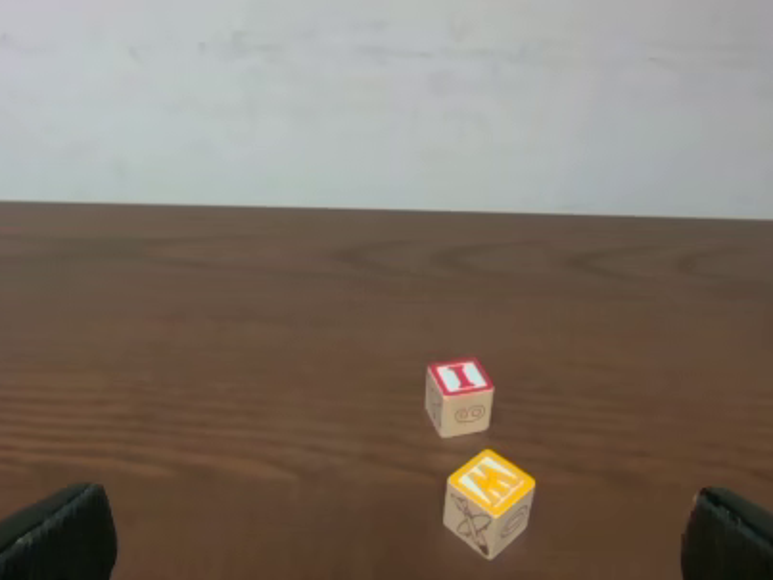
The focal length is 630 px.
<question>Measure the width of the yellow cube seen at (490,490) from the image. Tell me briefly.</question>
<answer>Maybe 4.3 centimeters.</answer>
